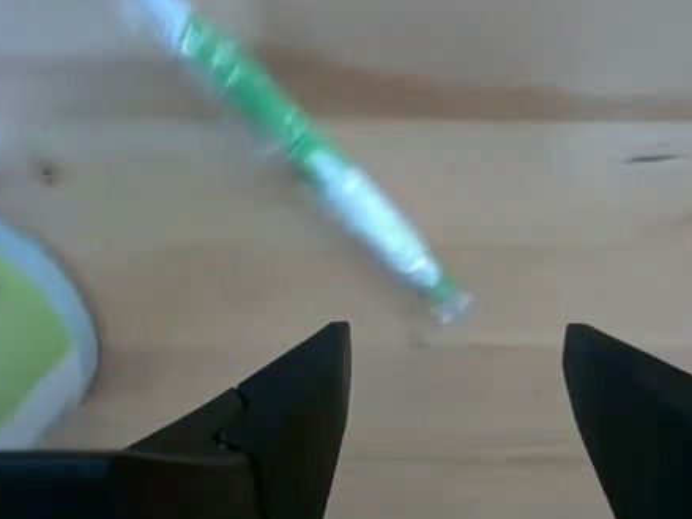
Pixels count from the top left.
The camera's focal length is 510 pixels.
**please estimate depth for the spot at pixel (595, 268)
Answer in cm. Answer in a sentence.**
The estimated depth of the spot at pixel (595, 268) from the camera is 17.6 centimetres.

**depth of the spot at pixel (268, 76)
Answer in cm. Answer in a sentence.**
The picture puts the spot at pixel (268, 76) at a depth of 15.6 centimetres.

**What's the distance from my viewpoint to the spot at pixel (413, 235), in cm? Answer in a sentence.**
The depth of the spot at pixel (413, 235) is 17.5 centimetres.

**Check whether the distance from the camera to the spot at pixel (212, 321) exceeds 30 centimetres. Yes or no?**
no

**From where this photo was taken, how far away is the spot at pixel (107, 166), in cm? Answer in a sentence.**
The spot at pixel (107, 166) appears at a camera distance of 17.6 centimetres.

**I need to know which is nearer the camera, the spot at pixel (653, 470) or the spot at pixel (213, 172). Answer in a sentence.**
Weighing the spot at pixel (653, 470) against the spot at pixel (213, 172) for camera distance, the nearer is the spot at pixel (653, 470).

